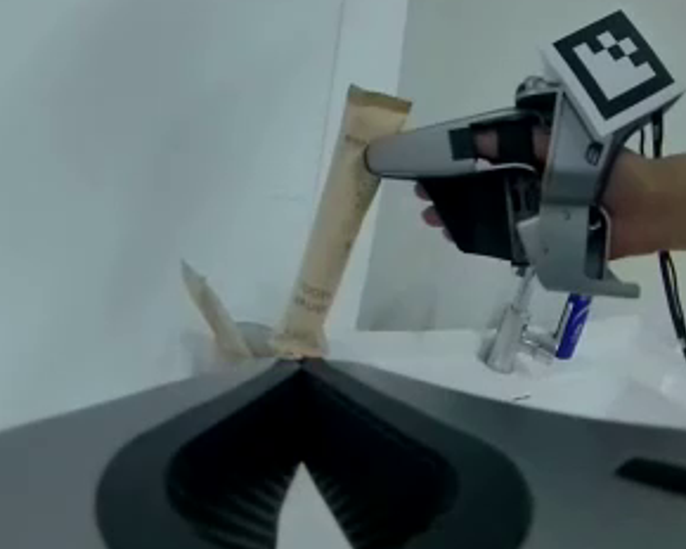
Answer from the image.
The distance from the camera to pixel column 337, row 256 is 271 mm.
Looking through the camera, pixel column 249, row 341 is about 408 mm away.
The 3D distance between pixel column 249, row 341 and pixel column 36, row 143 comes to 396 mm.
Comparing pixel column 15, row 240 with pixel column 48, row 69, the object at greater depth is pixel column 15, row 240.
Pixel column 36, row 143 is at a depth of 358 mm.
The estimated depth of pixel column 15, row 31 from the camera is 293 mm.
